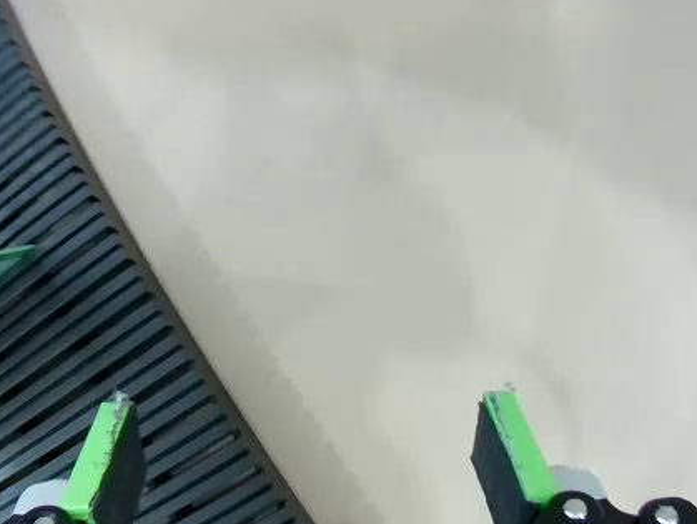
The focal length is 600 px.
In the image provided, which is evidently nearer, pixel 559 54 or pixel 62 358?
pixel 62 358

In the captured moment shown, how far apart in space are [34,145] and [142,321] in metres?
0.094

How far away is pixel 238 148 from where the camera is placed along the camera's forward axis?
255mm

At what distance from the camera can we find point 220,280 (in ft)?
0.820

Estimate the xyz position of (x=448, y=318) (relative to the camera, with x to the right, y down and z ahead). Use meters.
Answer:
(0.041, 0.023, 0.246)

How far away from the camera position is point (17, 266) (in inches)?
9.11

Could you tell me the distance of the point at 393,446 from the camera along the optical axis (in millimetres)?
242

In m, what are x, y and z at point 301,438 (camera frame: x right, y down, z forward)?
(-0.019, 0.074, 0.243)

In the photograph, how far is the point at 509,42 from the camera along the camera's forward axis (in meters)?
0.255

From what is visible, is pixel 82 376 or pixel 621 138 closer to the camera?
pixel 82 376

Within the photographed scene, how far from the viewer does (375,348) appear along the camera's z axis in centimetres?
24.6

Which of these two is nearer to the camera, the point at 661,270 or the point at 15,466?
the point at 15,466

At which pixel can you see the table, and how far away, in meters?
[481,118], 0.252 meters

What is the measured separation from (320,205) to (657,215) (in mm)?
151

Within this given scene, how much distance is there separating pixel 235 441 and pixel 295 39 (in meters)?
0.175

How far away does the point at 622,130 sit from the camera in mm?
250

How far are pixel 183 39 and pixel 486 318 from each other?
185 millimetres

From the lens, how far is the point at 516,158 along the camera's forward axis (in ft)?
0.822
